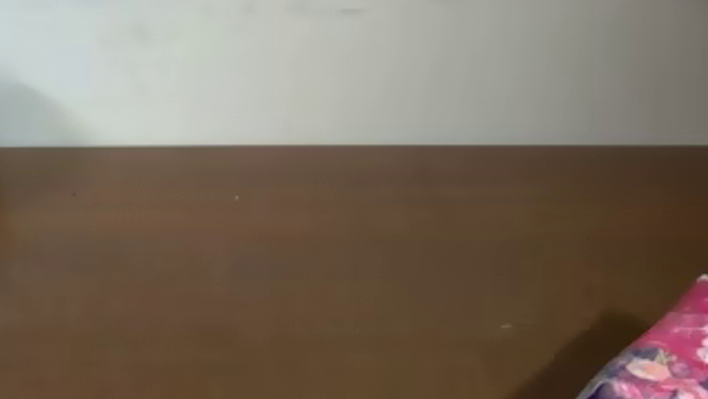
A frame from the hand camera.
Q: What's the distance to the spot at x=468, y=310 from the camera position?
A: ~43.0 cm
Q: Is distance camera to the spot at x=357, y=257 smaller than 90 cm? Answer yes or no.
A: yes
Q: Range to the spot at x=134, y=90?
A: ~59.0 cm
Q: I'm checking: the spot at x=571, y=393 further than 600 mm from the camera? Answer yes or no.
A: no
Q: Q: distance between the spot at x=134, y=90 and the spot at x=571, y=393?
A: ~40.6 cm
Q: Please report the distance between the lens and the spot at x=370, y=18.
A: ~59.0 cm
